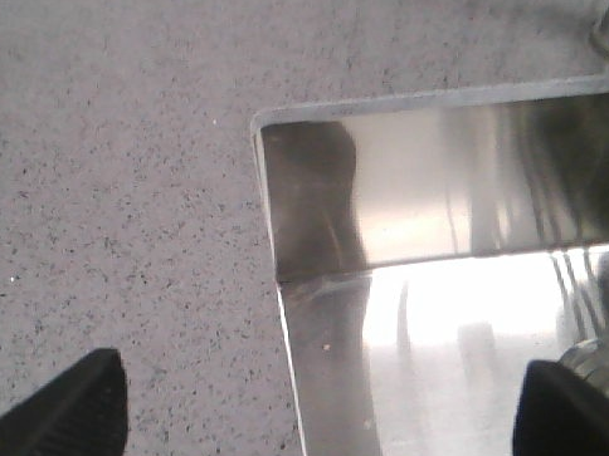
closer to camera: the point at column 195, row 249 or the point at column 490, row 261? the point at column 195, row 249
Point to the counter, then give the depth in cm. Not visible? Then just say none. column 89, row 175, 37.7 centimetres
